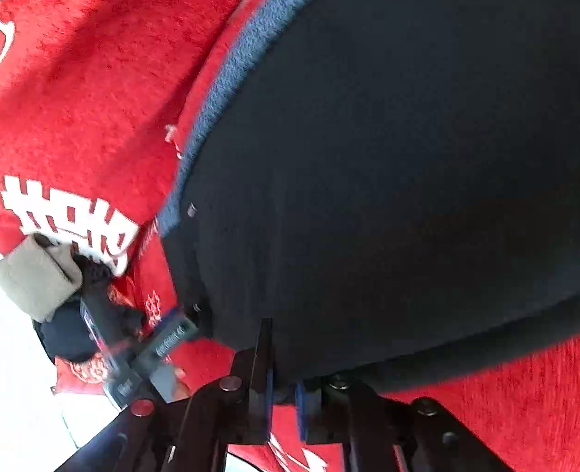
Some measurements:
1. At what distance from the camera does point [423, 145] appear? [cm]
About 8.2 cm.
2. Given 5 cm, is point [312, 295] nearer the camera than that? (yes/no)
No.
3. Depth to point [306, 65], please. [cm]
About 11.5 cm.
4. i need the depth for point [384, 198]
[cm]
About 9.7 cm.
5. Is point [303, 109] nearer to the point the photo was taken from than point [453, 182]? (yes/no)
No.
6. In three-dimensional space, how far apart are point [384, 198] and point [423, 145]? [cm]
About 2.4 cm.
